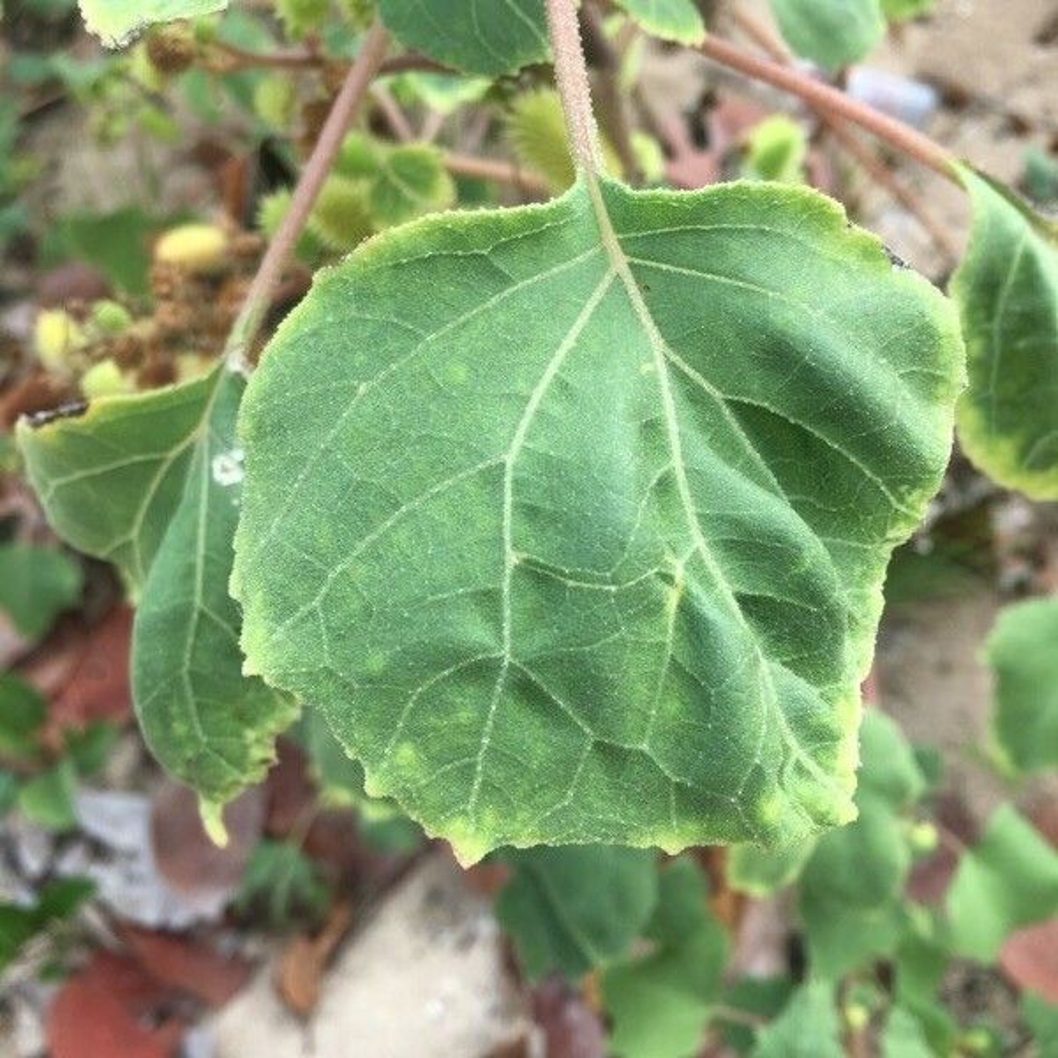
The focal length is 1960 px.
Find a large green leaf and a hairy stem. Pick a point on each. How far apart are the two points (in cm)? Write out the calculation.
Large green leaf: at (593, 508), depth ≈ 24.2 cm
Hairy stem: at (305, 194), depth ≈ 29.0 cm
Offset in the image plane ≈ 6.2 cm
Depth offset = 29.0 − 24.2 = 4.8 cm
Total distance = √(offset in the image plane² + depth offset²) = √(6.2² + 4.8²) = 7.8 cm
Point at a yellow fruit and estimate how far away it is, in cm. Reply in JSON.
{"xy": [194, 249], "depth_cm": 38.4}
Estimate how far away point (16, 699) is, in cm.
50.5
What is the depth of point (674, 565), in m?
0.24
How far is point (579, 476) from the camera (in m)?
0.24
